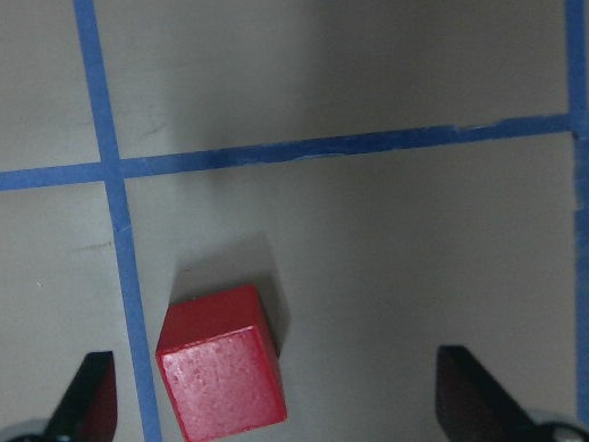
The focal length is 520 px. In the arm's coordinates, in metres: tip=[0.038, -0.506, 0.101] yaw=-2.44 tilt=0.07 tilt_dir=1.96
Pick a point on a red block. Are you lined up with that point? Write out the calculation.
Red block: pixel (217, 351)
Spot straight below the gripper: (260, 248)
Offset right in the picture ≈ -0.020 m
Offset up in the picture ≈ -0.031 m
Picture right, in the arm's axes = (cos(yaw), sin(yaw)) = (cos(-2.44), sin(-2.44)) = (-0.764, -0.645)
Picture up, in the arm's axes = (-sin(yaw), cos(yaw)) = (0.645, -0.764)
Move = offset right × picture right + offset up × picture up = -0.020 × (-0.764, -0.645) + (-0.031) × (0.645, -0.764) = (-0.005, 0.037) m
New position = tip + move = (0.038, -0.506) + (-0.005, 0.037) = (0.033, -0.469) m
Length of the move = √((-0.005)² + 0.037²) = 0.037 m
Lined up (within 0.02 m)? 0.037 ≥ 0.02, so no
